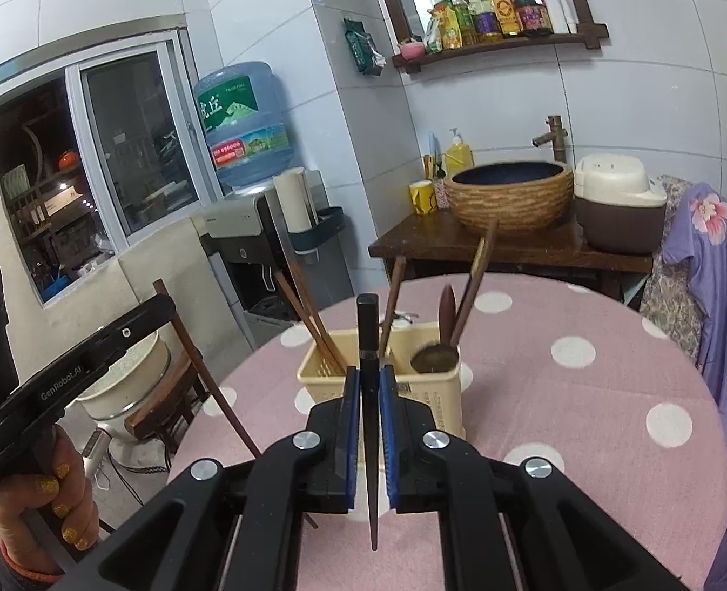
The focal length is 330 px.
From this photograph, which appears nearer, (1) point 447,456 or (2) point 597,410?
(1) point 447,456

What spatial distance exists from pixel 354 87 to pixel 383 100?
151mm

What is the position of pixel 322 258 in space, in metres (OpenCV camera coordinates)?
(-0.134, -0.120, 1.070)

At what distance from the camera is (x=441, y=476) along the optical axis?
0.216 feet

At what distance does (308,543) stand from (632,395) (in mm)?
417

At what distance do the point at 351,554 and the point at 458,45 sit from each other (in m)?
1.234

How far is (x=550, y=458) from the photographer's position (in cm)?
28.4

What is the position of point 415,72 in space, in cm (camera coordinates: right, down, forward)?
(18.8, -82.6, 102.1)

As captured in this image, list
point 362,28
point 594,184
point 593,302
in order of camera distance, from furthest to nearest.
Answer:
point 362,28
point 594,184
point 593,302

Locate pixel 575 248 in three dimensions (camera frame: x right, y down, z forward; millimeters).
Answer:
(486, -106, 646)

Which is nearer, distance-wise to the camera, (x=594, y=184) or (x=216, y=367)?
(x=594, y=184)

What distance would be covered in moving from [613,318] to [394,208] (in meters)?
0.802

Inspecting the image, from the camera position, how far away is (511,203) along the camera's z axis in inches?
27.89

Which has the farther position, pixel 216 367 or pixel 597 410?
pixel 216 367

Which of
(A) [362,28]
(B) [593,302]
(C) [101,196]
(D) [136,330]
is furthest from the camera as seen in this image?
(A) [362,28]

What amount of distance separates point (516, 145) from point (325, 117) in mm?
647

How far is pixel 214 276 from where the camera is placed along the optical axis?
1.108 meters

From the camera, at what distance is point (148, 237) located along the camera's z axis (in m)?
0.898

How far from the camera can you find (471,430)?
0.355 meters

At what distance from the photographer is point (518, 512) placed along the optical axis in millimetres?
55

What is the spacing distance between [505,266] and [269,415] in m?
0.648

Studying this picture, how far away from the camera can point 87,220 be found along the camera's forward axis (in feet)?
2.582

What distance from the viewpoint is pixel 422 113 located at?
1104mm
